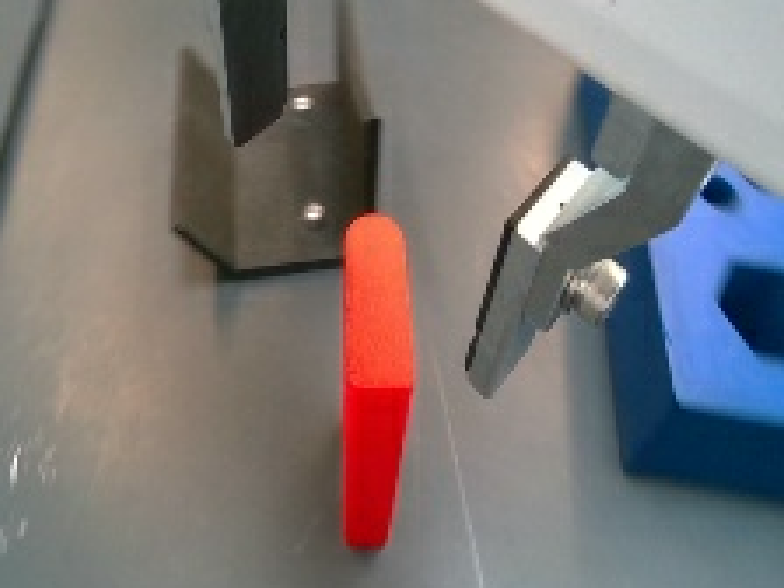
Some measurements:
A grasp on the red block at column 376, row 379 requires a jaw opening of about 2 centimetres.
